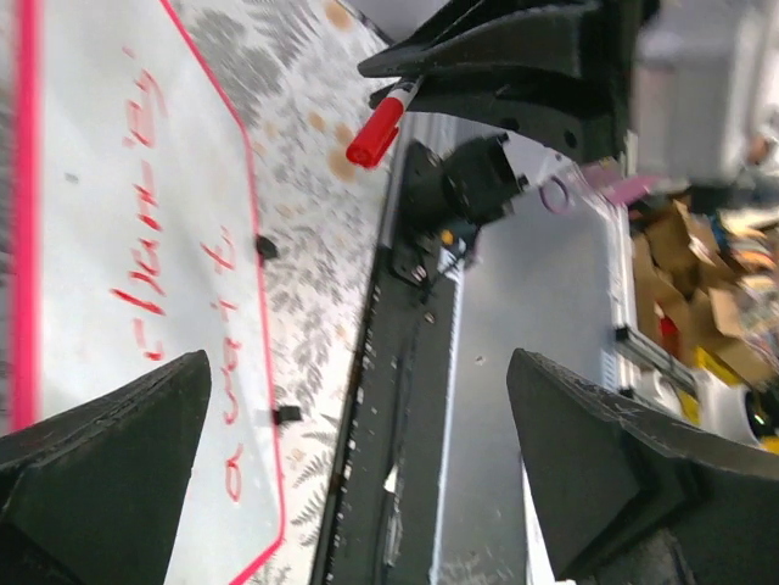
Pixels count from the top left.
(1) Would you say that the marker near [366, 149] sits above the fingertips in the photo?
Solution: Yes.
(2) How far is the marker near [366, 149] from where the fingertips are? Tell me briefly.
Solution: It measures 97 millimeters.
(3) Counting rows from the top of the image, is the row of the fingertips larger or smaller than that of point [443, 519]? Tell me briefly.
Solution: The row number is smaller for the fingertips.
